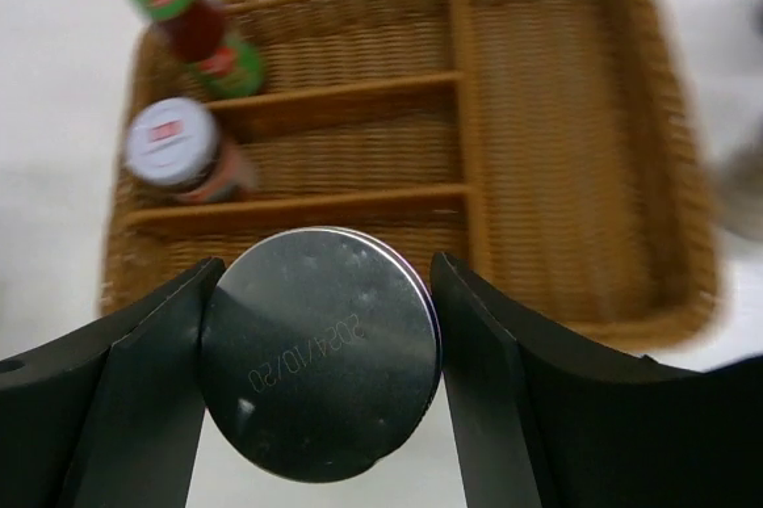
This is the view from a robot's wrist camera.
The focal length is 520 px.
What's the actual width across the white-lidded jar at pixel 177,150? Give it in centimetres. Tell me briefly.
Roughly 5.7 cm.
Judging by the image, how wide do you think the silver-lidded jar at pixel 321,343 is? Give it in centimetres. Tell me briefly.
5.4 cm wide.
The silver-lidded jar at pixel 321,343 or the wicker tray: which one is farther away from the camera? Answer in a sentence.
The wicker tray sits farther back.
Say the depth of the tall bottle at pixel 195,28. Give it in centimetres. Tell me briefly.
Roughly 35.6 cm.
